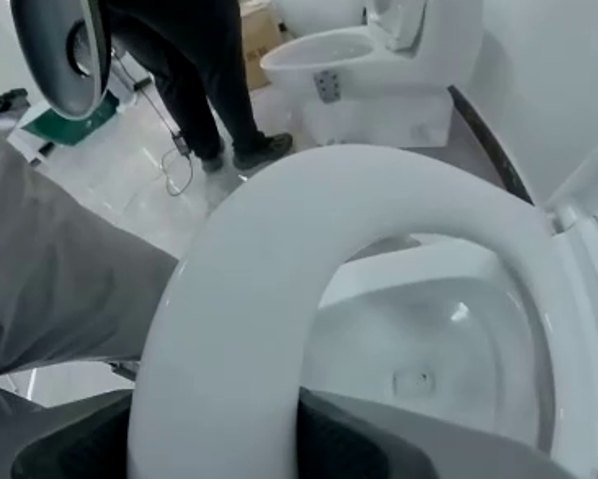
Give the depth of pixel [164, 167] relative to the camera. 125.1 centimetres
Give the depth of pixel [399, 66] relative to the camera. 71.1 centimetres
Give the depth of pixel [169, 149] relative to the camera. 133.9 centimetres
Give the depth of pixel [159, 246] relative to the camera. 96.1 centimetres
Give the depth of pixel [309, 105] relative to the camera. 86.3 centimetres
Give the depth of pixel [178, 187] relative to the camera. 113.5 centimetres
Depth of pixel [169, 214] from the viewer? 104.7 centimetres
